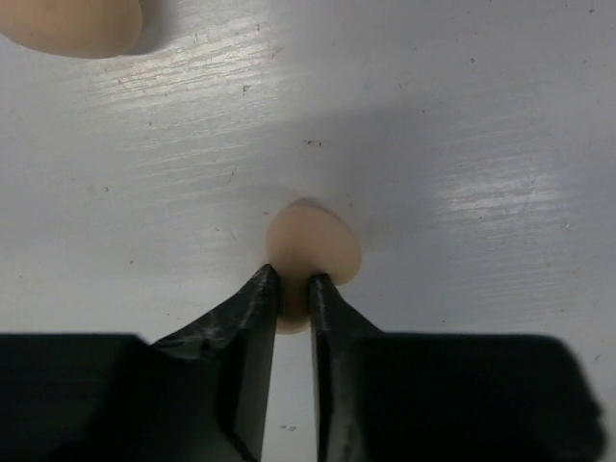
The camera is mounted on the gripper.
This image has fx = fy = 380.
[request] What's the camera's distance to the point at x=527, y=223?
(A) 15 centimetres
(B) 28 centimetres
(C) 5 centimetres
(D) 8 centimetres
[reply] (A)
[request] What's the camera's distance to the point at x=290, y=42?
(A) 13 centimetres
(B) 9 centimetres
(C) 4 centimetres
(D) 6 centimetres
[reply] (A)
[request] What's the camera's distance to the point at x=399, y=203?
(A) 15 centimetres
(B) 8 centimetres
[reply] (A)
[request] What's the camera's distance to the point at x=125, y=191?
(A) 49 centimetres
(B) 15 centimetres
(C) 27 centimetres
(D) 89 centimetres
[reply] (B)
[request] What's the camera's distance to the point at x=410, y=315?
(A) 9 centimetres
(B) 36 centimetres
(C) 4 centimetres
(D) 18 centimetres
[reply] (D)
